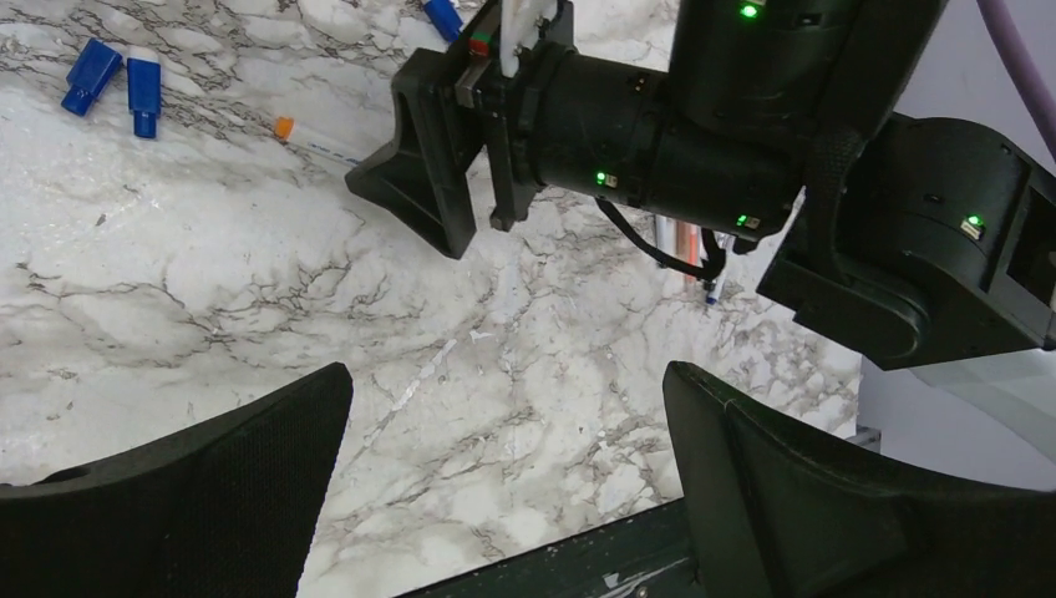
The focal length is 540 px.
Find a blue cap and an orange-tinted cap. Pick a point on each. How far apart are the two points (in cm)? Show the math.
Blue cap: at (97, 65), depth ≈ 24.1 cm
Orange-tinted cap: at (284, 123), depth ≈ 29.1 cm
Gap in the image plane ≈ 6.2 cm
Depth gap = 29.1 - 24.1 = 5.0 cm
Total distance = sqrt(gap in the image plane^2 + depth gap^2) = sqrt(6.2^2 + 5.0^2) = 8.0 cm
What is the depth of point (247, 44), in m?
0.284
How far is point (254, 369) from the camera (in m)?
0.300
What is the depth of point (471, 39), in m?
0.198
